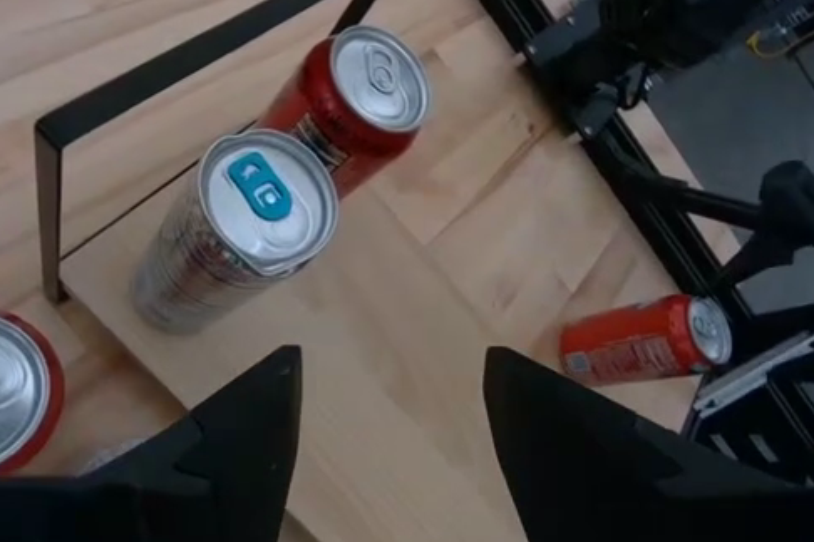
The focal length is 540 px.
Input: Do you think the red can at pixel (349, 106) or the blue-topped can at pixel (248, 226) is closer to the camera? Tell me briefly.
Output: the blue-topped can
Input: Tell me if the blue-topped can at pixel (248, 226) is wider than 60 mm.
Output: no
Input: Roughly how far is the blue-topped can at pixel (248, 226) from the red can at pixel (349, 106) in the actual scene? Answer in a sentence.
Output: I get 84 mm.
